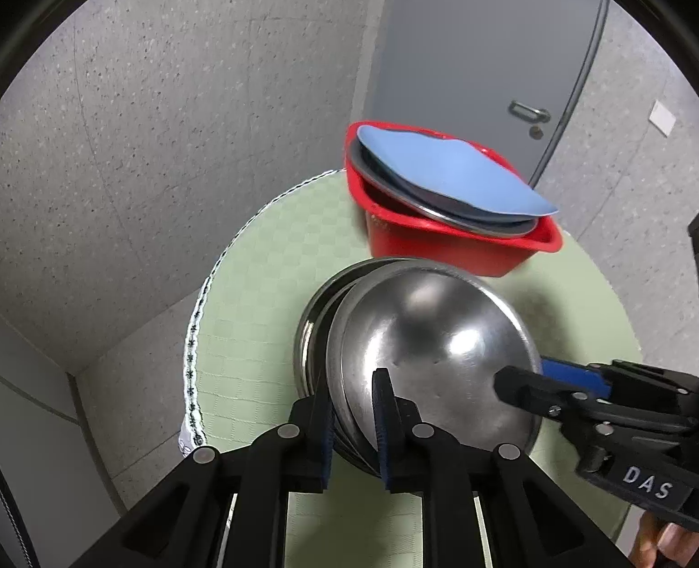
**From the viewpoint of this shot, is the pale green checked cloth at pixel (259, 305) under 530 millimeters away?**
Yep.

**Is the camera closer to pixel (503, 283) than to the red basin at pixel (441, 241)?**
Nope.

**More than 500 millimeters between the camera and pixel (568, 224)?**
Yep.

